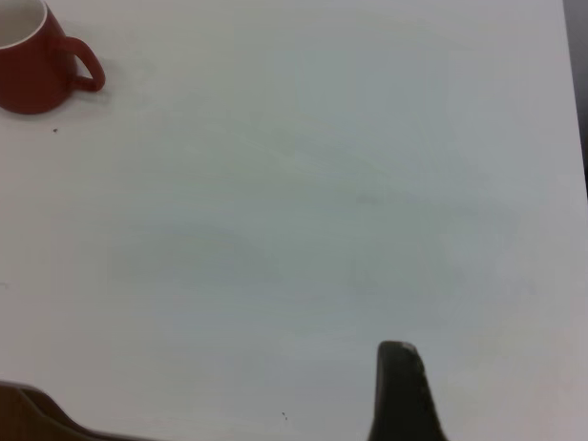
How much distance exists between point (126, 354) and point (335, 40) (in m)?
0.390

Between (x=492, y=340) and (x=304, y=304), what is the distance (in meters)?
0.158

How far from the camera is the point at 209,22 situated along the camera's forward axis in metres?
0.642

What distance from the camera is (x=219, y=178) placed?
1.804 ft

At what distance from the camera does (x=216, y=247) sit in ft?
1.694

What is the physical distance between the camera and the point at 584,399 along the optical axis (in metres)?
0.464

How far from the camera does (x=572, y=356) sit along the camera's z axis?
0.479 metres

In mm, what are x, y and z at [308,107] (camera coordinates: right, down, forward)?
(15, -115, 592)

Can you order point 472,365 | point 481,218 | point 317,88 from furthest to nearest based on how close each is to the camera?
point 317,88 > point 481,218 > point 472,365

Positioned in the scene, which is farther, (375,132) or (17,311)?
(375,132)

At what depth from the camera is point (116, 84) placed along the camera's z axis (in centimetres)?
59.9

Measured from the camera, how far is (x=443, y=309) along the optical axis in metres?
0.495

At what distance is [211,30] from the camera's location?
63.7 centimetres

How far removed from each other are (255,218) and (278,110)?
12.6 cm

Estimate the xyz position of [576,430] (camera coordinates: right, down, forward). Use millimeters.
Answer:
(218, 162, 452)

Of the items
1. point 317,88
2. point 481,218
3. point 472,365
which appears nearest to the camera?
point 472,365

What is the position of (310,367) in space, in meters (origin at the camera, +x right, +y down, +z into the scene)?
(0.013, 0.119, 0.469)

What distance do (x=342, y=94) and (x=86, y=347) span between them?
1.127 ft

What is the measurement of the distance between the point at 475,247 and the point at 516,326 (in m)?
0.076

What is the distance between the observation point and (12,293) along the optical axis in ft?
1.614

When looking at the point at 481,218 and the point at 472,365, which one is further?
the point at 481,218

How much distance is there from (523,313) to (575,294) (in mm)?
50

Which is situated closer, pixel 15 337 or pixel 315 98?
pixel 15 337
